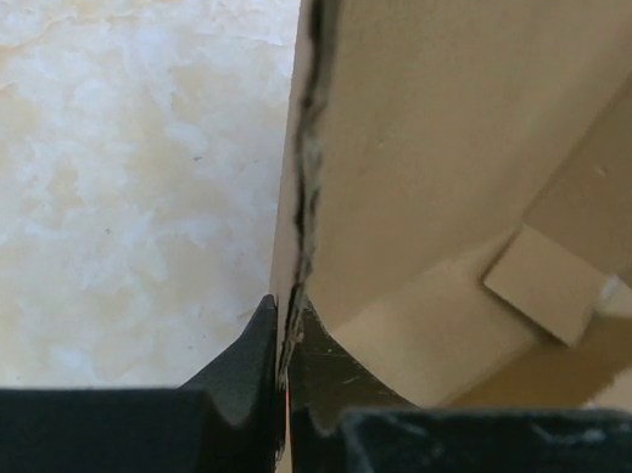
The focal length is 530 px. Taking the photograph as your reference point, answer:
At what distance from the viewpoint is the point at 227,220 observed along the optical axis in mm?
281

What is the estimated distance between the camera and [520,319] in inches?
11.40

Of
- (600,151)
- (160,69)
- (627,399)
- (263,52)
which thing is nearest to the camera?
(600,151)

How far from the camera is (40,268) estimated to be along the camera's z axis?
244mm

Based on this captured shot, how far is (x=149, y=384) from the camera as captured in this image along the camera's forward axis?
23.8 cm

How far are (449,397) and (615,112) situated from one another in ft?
0.501

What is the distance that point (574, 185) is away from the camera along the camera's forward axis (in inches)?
10.54

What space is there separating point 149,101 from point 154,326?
13.2 centimetres

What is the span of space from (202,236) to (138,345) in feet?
0.212

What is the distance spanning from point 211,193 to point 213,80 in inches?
3.05

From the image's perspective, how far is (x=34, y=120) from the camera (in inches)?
10.77

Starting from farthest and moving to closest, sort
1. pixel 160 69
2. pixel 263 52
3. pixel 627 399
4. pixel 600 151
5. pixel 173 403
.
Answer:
1. pixel 263 52
2. pixel 160 69
3. pixel 627 399
4. pixel 600 151
5. pixel 173 403

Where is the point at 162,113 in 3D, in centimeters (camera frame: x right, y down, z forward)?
(-8.8, -7.0, 29.6)

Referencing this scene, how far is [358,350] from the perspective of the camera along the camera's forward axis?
0.856ft

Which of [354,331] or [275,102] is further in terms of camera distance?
[275,102]

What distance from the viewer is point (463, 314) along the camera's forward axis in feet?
0.926

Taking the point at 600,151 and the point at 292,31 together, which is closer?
the point at 600,151

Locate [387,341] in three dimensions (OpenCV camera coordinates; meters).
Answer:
(0.036, 0.053, 0.267)

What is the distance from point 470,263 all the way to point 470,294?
17 millimetres

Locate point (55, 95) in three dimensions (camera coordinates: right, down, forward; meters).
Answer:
(-0.145, -0.078, 0.283)

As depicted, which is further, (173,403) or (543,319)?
(543,319)

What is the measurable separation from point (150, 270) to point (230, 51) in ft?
0.501

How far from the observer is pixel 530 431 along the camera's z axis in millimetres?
34
